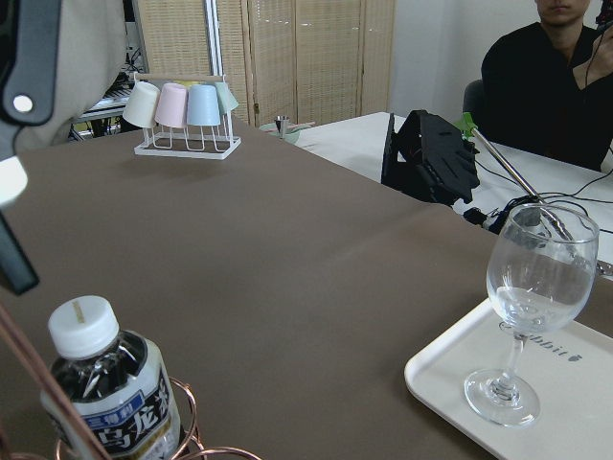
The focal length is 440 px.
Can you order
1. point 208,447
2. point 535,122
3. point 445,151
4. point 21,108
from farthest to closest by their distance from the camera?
1. point 535,122
2. point 445,151
3. point 208,447
4. point 21,108

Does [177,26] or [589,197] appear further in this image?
[177,26]

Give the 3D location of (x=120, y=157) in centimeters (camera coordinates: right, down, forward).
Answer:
(-44.5, -16.8, 105.2)

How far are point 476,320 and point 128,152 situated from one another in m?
0.891

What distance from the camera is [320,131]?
5.060 feet

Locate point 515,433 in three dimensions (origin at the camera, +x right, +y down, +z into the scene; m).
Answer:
(0.188, 0.185, 0.398)

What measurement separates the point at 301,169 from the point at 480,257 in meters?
0.447

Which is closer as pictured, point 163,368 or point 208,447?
point 163,368

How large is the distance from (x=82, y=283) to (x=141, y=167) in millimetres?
440

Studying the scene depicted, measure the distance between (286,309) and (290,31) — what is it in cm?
177.4

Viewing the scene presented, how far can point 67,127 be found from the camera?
1.644 metres

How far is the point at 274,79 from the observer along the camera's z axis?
6.451ft

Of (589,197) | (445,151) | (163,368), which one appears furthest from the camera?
(589,197)

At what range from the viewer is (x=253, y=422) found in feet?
1.362

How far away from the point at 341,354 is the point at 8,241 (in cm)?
40.4

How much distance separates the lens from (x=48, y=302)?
0.575 metres

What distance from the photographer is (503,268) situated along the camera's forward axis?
34.8 centimetres

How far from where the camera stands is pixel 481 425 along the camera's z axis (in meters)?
0.407

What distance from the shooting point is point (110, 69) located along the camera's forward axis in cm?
171.3

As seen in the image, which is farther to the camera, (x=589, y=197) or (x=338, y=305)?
(x=589, y=197)

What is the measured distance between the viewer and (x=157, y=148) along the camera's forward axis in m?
1.084

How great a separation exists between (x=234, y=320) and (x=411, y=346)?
0.694 feet

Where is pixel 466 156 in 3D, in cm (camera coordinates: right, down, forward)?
(35.3, -15.9, 98.3)
